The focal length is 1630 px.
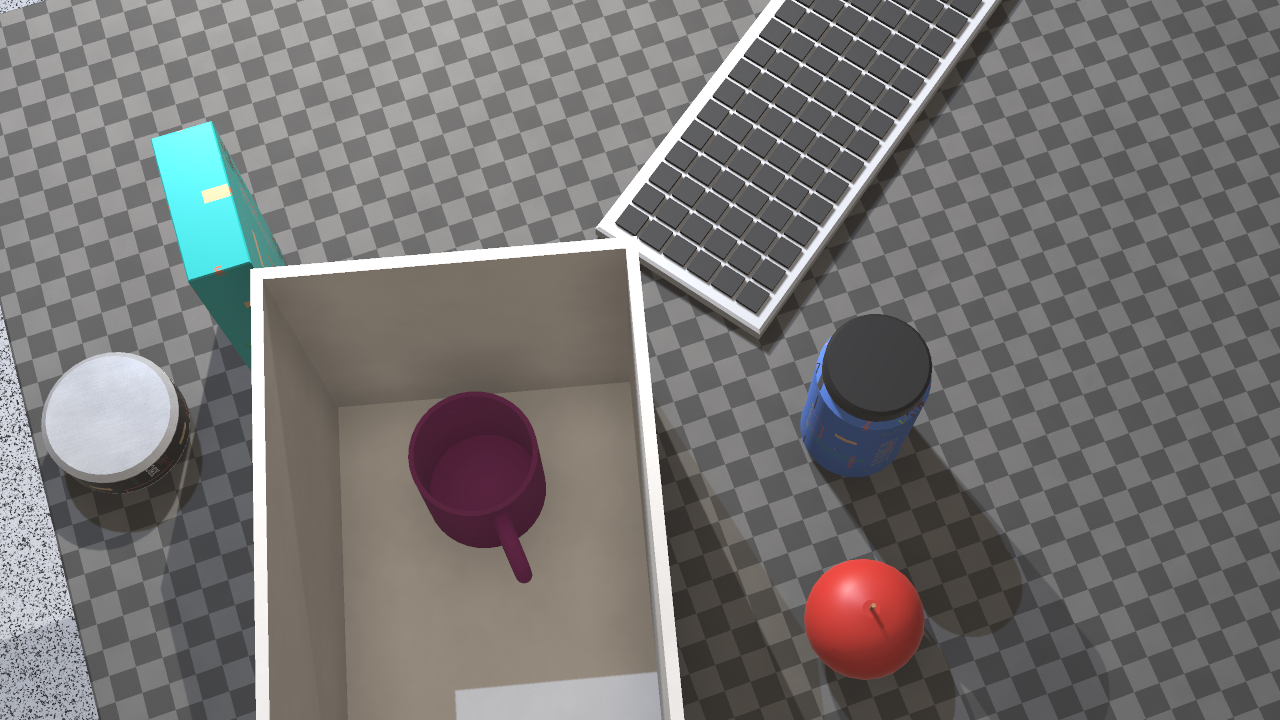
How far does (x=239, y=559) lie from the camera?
101.3cm

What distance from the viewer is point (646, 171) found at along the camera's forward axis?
1.085m

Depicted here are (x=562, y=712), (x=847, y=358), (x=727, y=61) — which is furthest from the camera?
(x=727, y=61)

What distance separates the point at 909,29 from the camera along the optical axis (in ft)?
3.663

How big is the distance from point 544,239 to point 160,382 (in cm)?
26.3

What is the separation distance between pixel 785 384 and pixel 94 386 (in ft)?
1.426

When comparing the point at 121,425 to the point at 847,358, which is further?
the point at 121,425

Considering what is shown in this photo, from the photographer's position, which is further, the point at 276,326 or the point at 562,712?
the point at 562,712

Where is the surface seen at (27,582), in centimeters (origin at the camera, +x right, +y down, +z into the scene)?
(-70.0, 25.4, 186.4)

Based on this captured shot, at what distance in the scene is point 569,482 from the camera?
1.026 metres

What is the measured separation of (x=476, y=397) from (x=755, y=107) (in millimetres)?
293

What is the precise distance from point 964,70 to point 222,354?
1.761ft

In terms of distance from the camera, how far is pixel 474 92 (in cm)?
112.1

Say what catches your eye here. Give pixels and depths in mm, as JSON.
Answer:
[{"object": "jar", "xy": [865, 395], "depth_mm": 912}, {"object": "mug", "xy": [480, 472], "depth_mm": 1024}]

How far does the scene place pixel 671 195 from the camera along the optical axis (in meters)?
1.079

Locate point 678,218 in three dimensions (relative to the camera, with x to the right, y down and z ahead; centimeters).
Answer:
(2.5, -9.3, 107.0)

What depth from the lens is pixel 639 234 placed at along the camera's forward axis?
107.0 cm

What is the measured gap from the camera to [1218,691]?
0.984m
